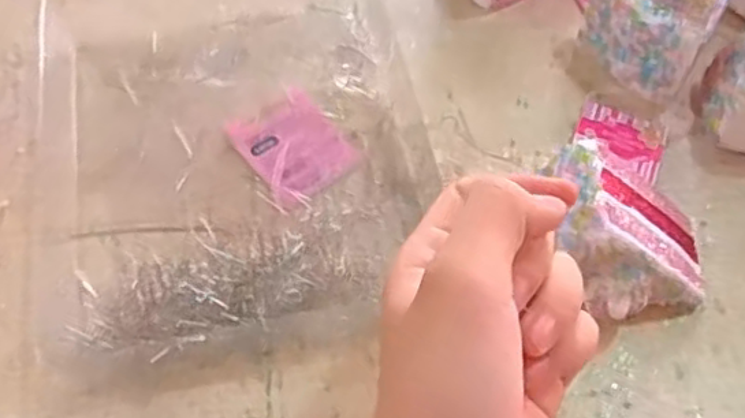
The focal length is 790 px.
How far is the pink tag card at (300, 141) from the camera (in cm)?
39.2
